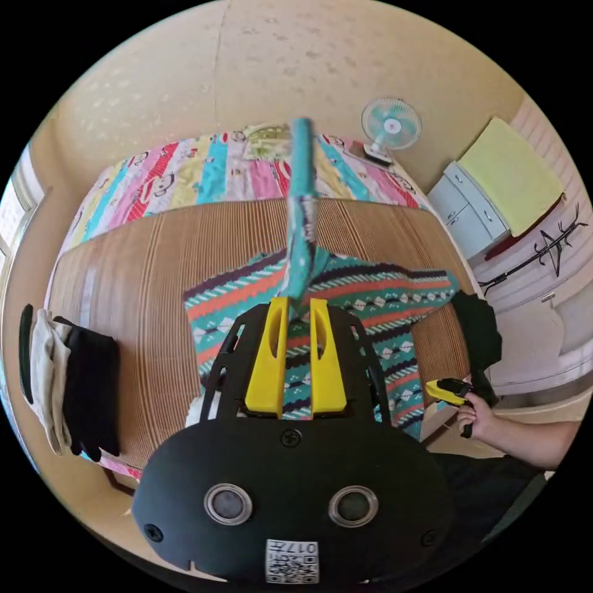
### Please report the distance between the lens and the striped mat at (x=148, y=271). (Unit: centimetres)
about 38.1 cm

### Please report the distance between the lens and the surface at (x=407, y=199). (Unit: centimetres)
about 76.0 cm

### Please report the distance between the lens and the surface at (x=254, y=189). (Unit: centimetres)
about 57.1 cm

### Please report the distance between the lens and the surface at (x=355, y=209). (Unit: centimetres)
about 62.8 cm

